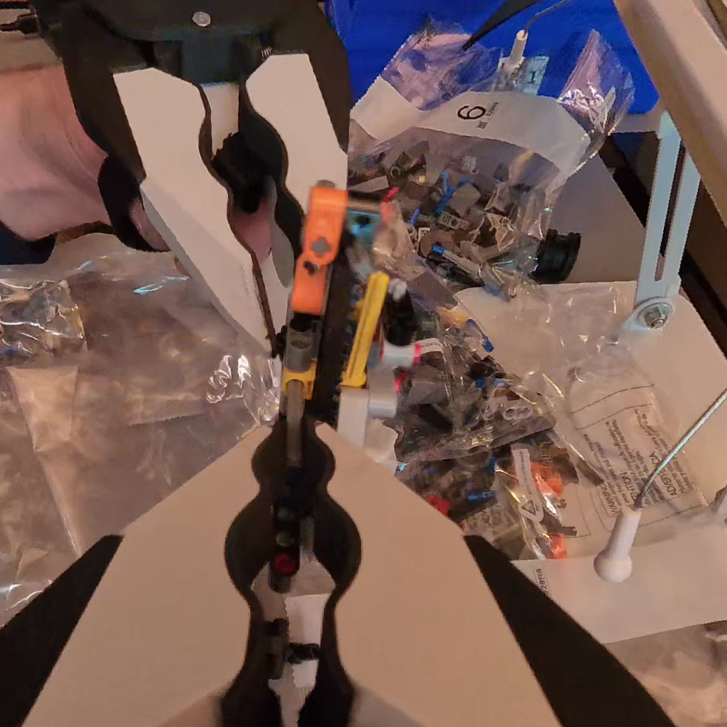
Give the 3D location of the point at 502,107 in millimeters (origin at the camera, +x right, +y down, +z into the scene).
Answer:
(86, -162, 444)

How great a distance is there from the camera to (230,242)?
0.175 metres

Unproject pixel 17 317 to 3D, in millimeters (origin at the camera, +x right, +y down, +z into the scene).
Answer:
(-197, -23, 306)

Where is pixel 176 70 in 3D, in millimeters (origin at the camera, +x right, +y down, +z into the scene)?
(-66, -94, 208)

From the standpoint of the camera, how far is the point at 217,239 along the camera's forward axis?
0.571ft

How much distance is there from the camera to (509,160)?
0.439 metres

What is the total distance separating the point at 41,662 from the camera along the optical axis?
61 mm

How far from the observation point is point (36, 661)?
0.061 metres

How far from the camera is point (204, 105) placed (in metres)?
0.197

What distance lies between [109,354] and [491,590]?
0.299 meters

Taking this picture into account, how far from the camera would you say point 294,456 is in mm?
127

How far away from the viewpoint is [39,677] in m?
0.059

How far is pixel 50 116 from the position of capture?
0.901 ft
